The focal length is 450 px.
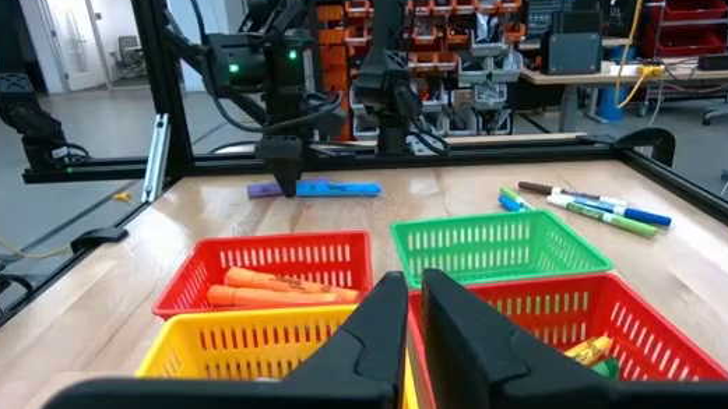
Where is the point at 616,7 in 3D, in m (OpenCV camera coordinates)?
(1.705, -1.327, 3.073)

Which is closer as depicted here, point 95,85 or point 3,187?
point 3,187

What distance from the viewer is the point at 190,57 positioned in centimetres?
71.0

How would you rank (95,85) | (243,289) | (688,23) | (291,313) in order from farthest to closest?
(95,85)
(688,23)
(243,289)
(291,313)

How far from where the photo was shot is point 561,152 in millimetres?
740

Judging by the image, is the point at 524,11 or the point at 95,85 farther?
the point at 95,85

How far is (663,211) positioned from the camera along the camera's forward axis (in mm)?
539

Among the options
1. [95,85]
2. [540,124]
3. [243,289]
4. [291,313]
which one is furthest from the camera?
[95,85]

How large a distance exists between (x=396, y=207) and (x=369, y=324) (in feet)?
1.73

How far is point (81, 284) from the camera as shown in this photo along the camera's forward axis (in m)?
0.46

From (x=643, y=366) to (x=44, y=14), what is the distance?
5420 millimetres

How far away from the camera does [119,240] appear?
554mm

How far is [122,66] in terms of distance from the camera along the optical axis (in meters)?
4.63

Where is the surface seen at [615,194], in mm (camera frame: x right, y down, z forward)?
(328, -13, 594)

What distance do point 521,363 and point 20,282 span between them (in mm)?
529

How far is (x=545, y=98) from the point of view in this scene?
2.35 metres

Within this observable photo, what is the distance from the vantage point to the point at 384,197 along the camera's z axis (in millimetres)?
636

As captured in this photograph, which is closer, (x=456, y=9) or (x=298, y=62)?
(x=298, y=62)

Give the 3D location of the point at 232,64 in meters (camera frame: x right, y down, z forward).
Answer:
(-0.156, -0.166, 0.547)

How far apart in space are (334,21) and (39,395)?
8.311 ft

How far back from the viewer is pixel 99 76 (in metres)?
4.59

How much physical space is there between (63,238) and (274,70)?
9.987 ft

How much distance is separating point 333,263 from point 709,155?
3527mm
